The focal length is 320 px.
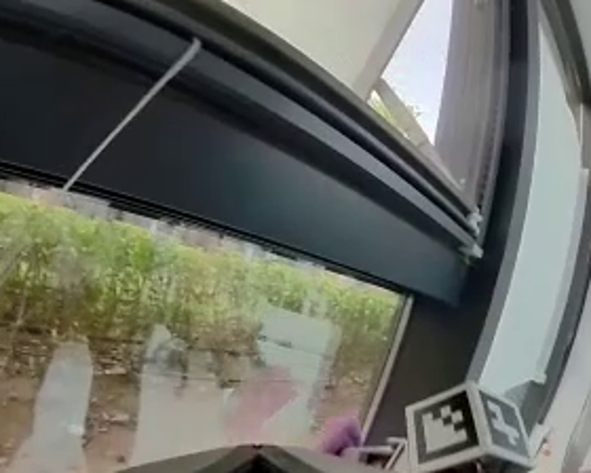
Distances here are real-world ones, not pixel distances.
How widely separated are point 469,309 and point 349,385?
202mm

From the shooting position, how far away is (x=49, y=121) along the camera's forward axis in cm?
12.5

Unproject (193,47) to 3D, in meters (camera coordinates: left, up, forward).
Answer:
(0.049, 0.098, 0.151)

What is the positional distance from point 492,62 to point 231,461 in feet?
1.88

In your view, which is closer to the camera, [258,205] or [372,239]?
[258,205]

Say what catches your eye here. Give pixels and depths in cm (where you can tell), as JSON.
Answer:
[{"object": "glass", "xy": [5, 326]}, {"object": "cloth", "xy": [336, 436], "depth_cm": 31.4}]

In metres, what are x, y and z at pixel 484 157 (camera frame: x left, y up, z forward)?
(-0.254, 0.112, 0.411)

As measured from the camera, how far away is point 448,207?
32.5cm

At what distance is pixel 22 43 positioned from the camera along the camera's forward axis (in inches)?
4.34

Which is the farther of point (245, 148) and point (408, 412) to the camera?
point (408, 412)

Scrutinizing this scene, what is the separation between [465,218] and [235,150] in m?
0.29

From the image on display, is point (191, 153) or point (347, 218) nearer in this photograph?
point (191, 153)

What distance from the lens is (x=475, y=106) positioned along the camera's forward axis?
455mm

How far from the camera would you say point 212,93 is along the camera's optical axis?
16.8 cm

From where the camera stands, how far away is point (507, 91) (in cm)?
42.9

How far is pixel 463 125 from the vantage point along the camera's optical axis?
47.5 cm

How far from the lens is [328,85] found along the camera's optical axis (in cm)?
21.0

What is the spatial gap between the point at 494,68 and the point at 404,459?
1.704 ft
